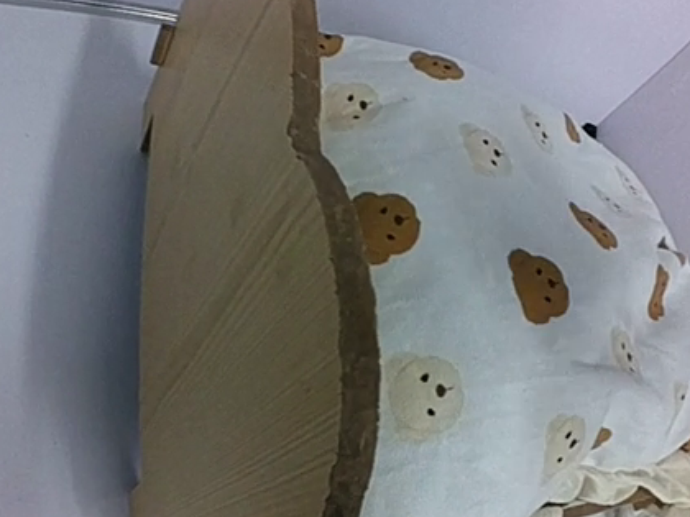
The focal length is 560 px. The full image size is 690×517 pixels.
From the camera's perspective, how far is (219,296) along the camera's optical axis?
0.18m

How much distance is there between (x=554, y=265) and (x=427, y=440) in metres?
0.12

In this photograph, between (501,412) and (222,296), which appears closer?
(222,296)

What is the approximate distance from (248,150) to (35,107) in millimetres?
335

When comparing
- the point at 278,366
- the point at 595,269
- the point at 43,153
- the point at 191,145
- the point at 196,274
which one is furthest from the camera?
the point at 43,153

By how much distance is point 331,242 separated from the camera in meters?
0.12

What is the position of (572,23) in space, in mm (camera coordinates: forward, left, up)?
(716, -328, 340)

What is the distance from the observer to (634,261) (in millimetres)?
325

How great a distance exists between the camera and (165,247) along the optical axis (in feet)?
0.89

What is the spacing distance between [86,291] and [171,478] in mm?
186

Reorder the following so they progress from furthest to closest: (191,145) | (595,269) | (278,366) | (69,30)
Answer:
1. (69,30)
2. (595,269)
3. (191,145)
4. (278,366)

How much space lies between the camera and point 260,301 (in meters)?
0.15

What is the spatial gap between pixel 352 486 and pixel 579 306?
0.21 metres

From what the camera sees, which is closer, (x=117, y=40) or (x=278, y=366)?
(x=278, y=366)

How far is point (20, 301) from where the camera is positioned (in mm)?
324

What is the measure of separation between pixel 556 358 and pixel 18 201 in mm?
365

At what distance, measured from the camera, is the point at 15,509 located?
25.9 cm

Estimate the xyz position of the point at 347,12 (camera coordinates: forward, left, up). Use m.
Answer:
(0.634, -0.004, 0.298)

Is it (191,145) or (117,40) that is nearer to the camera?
(191,145)

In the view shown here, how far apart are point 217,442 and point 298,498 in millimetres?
59

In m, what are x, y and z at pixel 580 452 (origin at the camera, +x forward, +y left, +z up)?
(0.260, -0.122, -0.099)

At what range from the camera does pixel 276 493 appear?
0.402 feet

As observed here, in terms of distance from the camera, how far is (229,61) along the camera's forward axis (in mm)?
217
